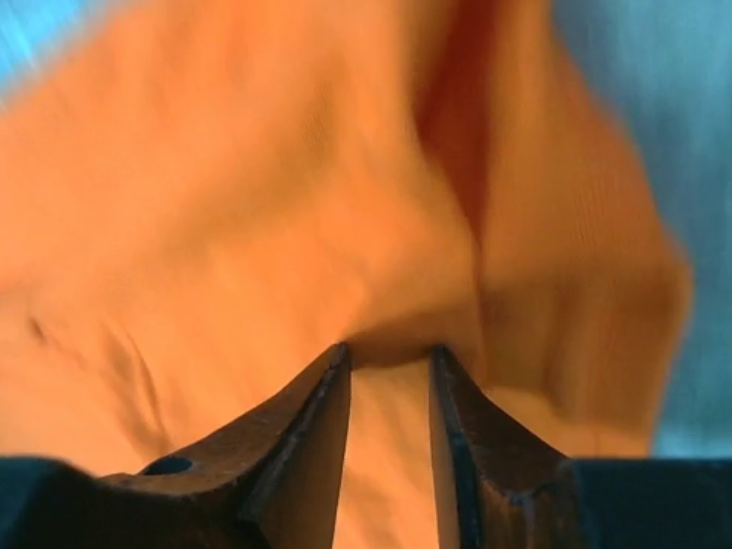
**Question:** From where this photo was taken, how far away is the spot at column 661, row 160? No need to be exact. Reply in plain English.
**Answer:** Roughly 10 cm from the viewpoint.

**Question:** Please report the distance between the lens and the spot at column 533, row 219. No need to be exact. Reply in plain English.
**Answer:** The spot at column 533, row 219 sits about 12 cm away.

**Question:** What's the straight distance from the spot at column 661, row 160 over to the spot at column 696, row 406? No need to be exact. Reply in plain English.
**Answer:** Estimated: 5 cm.

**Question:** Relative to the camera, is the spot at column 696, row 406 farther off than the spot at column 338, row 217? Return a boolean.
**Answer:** false

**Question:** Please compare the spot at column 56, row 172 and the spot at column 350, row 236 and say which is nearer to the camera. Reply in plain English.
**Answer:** It looks like the spot at column 350, row 236 is nearer.

